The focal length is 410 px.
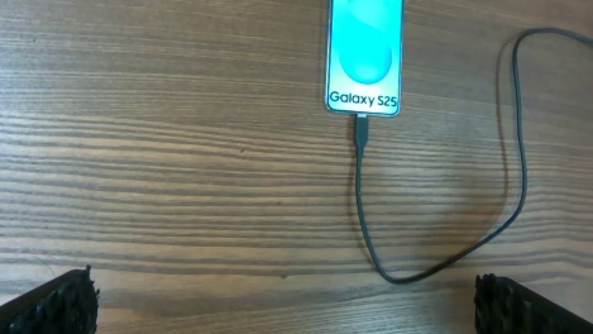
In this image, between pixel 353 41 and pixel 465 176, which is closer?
pixel 353 41

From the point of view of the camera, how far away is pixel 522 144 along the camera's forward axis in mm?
419

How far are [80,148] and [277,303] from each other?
0.643 feet

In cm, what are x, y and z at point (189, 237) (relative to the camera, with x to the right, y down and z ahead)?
(-8.4, 5.4, 32.1)

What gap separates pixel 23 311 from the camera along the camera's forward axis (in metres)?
0.07

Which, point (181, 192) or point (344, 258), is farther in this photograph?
point (344, 258)

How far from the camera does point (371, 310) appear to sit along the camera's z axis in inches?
14.72

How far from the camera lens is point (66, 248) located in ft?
0.97

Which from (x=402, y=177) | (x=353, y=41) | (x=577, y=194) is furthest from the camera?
(x=577, y=194)

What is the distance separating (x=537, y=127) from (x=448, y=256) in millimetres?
168

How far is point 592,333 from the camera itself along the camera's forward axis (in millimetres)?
67

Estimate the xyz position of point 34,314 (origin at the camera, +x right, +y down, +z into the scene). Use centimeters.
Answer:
(-4.8, 2.7, 7.6)

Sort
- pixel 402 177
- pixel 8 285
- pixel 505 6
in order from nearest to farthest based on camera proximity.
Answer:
1. pixel 8 285
2. pixel 402 177
3. pixel 505 6

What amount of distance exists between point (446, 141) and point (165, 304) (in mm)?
287

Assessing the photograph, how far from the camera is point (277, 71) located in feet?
1.10

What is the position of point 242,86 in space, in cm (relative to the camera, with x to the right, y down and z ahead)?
(-4.4, -6.5, 32.8)

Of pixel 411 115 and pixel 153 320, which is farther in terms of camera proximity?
pixel 411 115

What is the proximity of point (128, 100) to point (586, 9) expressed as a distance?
48.2 cm

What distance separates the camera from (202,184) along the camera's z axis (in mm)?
322

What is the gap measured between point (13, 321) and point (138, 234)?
250 mm

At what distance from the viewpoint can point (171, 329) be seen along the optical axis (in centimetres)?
32.0

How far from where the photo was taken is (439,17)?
383 mm

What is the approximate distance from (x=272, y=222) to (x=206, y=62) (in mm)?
139
